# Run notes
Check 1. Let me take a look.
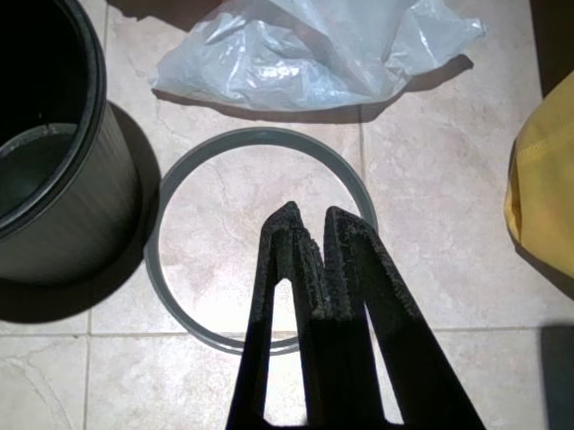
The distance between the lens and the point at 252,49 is 0.689 meters.
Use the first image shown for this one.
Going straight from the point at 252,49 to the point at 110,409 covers 0.410 meters.
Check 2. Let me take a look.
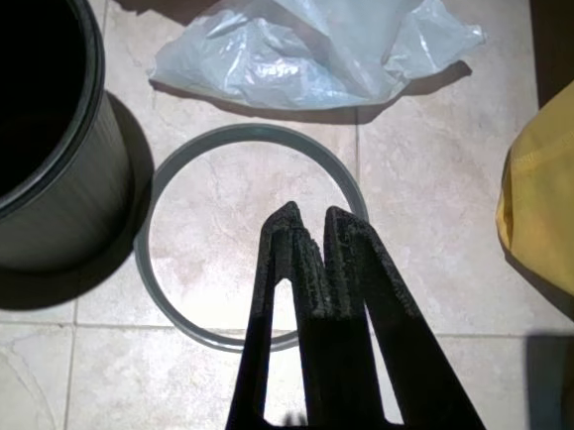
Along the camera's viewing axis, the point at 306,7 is 0.615 meters out.
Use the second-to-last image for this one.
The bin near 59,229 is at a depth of 0.518 meters.
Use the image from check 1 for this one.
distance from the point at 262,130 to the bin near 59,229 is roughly 0.284 meters
